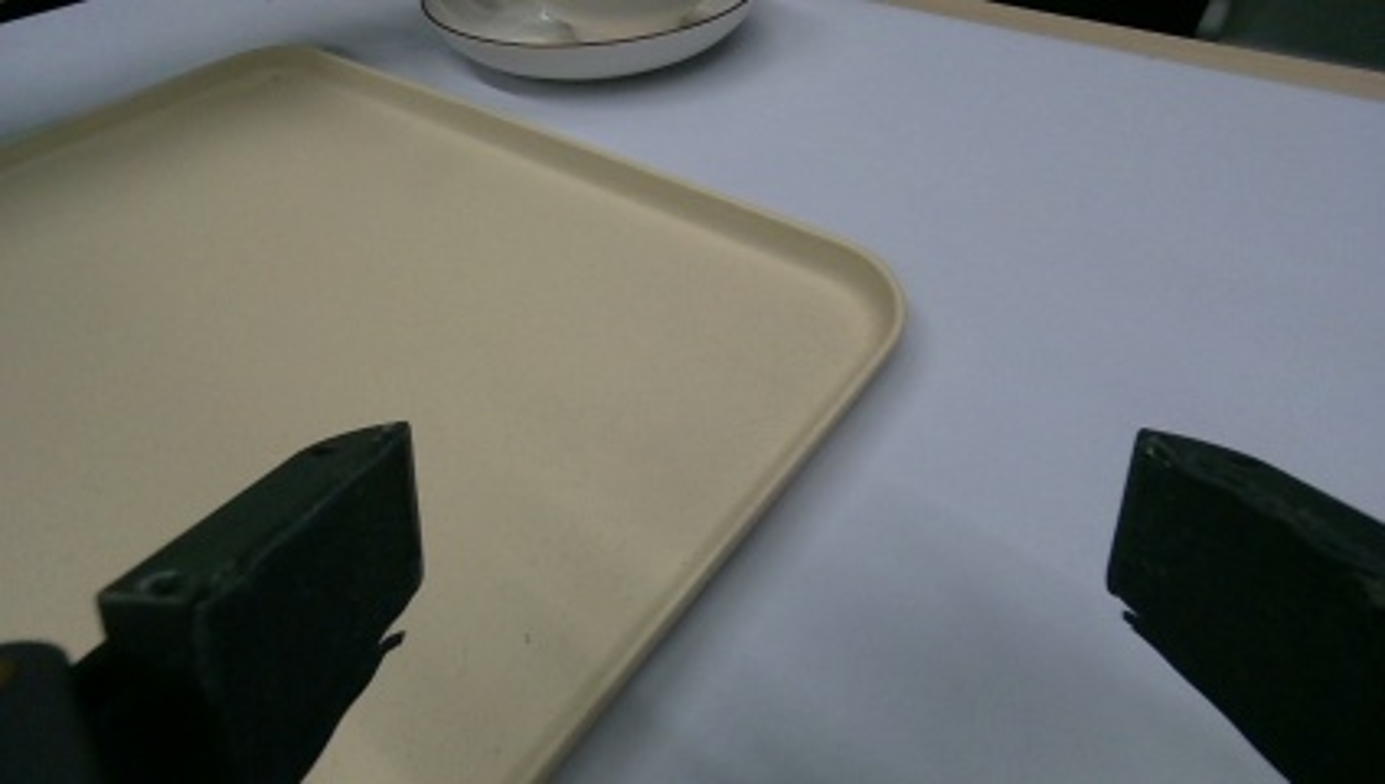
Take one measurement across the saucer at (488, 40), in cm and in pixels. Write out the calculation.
Physical size ≈ 13.0 cm
Edge pixels: (449, 40), (716, 40)
Apparent size = 716 - 449 = 267 px
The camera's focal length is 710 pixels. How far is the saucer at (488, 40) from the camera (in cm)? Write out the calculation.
Distance from the camera = focal length · physical size / apparent size = 710 · 13.0 / 267 = 34.6 cm
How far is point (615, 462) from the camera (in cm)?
19.4
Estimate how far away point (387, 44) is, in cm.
40.1
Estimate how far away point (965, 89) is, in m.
0.332
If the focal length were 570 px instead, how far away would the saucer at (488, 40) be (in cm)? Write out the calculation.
Distance from the camera = focal length · physical size / apparent size = 570 · 13.0 / 267 = 27.8 cm
